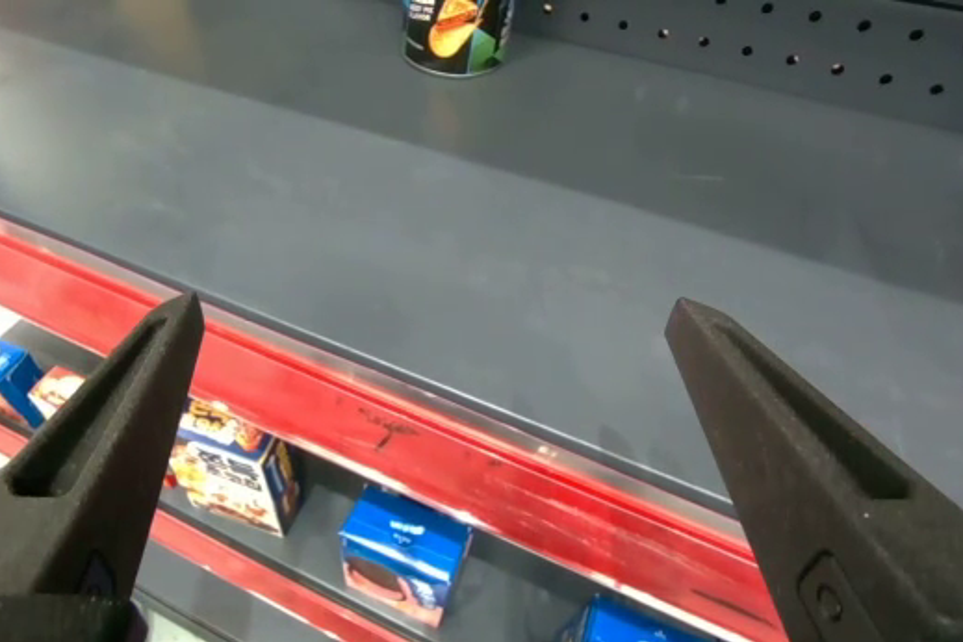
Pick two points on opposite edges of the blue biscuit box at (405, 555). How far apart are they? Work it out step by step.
True size ~ 9.2 cm
Edge pixels: (343, 526), (456, 579)
Size in the image = sqrt((456 - 343)**2 + (579 - 526)**2) = 125 px
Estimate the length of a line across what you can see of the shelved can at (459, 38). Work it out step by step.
True size ~ 6.6 cm
Edge pixels: (405, 38), (507, 38)
Size in the image = 507 - 405 = 102 px
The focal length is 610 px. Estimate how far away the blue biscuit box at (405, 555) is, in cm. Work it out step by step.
Depth = focal length * true size / size in the image = 610 * 9.2 / 125 = 44.9 cm
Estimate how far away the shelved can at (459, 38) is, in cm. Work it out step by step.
Depth = focal length * true size / size in the image = 610 * 6.6 / 102 = 39.5 cm
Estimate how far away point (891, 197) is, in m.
0.352
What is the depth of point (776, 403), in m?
0.092
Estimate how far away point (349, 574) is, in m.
0.518
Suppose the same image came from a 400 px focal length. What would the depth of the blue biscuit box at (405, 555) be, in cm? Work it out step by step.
Depth = focal length * true size / size in the image = 400 * 9.2 / 125 = 29.4 cm
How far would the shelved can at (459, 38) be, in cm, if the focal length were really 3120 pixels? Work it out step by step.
Depth = focal length * true size / size in the image = 3120 * 6.6 / 102 = 201.9 cm
